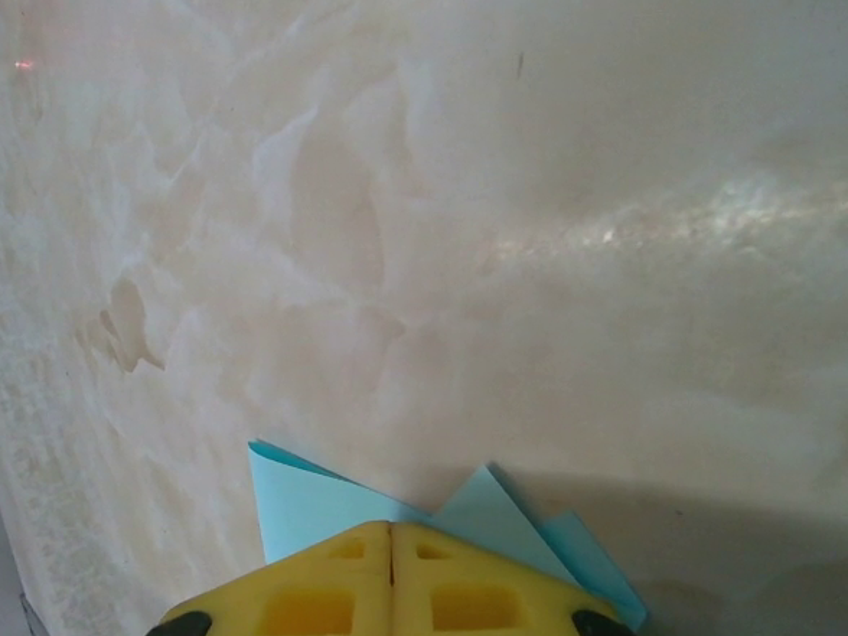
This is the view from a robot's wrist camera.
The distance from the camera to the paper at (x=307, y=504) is 11 centimetres.
